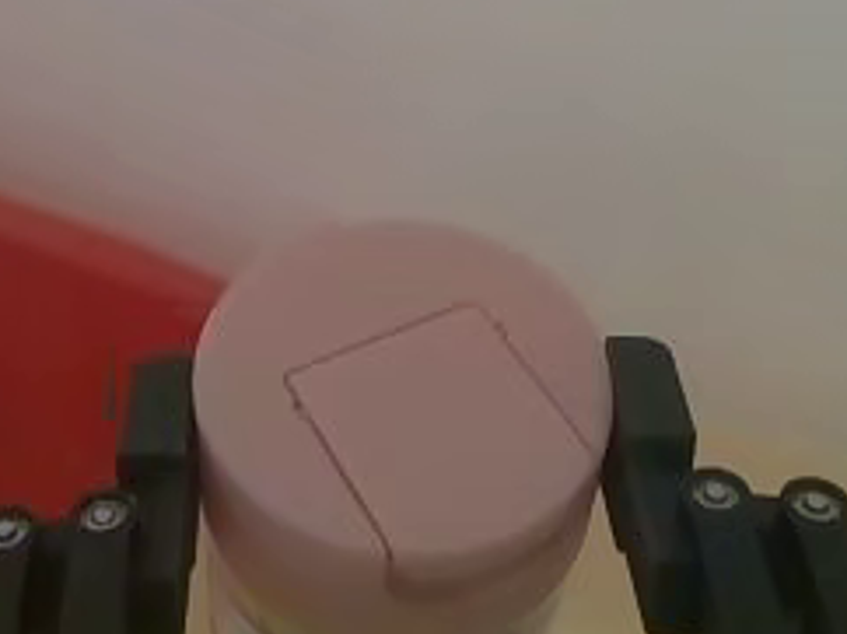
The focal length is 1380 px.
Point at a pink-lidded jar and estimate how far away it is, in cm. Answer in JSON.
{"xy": [397, 376], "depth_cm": 16.2}
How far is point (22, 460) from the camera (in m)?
0.378
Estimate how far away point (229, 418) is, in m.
0.159
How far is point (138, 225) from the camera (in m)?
0.419
